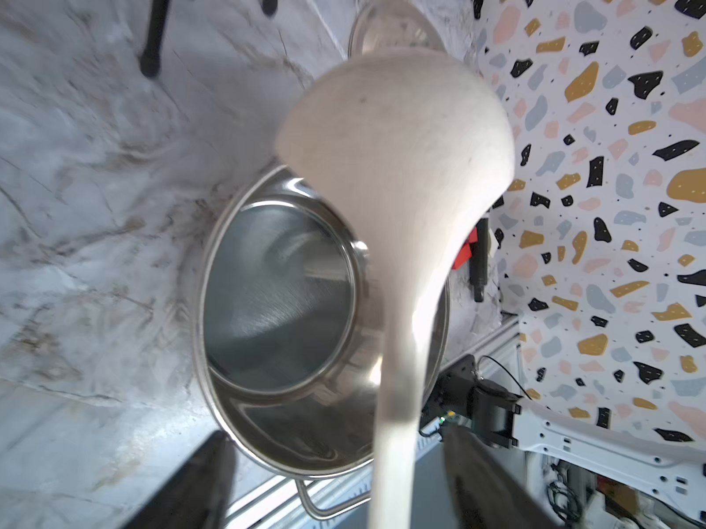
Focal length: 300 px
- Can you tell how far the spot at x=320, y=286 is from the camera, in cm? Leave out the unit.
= 43.0
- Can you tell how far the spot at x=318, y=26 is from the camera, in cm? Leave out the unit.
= 43.3
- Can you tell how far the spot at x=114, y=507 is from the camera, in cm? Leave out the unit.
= 28.3
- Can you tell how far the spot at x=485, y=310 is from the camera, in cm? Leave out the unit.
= 69.3
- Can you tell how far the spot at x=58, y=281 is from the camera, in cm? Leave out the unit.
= 26.1
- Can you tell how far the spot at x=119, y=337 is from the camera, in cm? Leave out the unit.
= 28.9
